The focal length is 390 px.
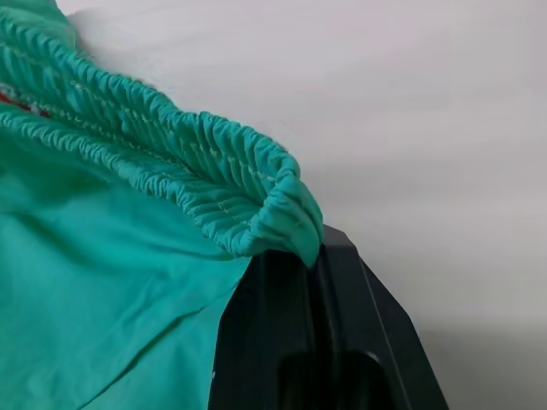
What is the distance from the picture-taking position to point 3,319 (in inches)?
5.39

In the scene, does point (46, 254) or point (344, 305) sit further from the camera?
point (46, 254)

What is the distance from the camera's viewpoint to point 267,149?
0.238 ft

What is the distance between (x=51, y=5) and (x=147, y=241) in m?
0.182

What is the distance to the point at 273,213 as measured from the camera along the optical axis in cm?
6.4

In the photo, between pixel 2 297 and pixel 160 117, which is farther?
pixel 2 297

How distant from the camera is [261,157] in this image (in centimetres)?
7.4

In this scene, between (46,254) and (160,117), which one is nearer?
(160,117)

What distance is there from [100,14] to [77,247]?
0.756ft

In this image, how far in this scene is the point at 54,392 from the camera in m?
0.122

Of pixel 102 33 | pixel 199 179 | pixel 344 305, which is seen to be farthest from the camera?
pixel 102 33

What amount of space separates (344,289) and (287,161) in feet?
0.080

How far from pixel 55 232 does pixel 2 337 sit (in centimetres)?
4.1

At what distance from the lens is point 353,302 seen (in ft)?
0.208

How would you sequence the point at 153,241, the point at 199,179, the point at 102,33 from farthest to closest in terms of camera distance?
the point at 102,33 > the point at 153,241 > the point at 199,179

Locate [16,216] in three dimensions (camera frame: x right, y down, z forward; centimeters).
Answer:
(-10.5, 0.5, 15.2)

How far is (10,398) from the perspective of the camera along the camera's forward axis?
12.5 centimetres

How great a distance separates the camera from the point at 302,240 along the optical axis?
6.8 cm

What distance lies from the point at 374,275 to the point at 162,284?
7.4 centimetres

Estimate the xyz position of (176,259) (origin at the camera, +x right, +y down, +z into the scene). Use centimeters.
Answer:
(-3.0, 1.7, 11.8)

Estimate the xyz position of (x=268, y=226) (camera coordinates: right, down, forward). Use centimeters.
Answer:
(-0.1, 0.4, 6.5)

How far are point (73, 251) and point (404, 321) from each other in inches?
4.79

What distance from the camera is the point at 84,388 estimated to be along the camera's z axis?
119 millimetres
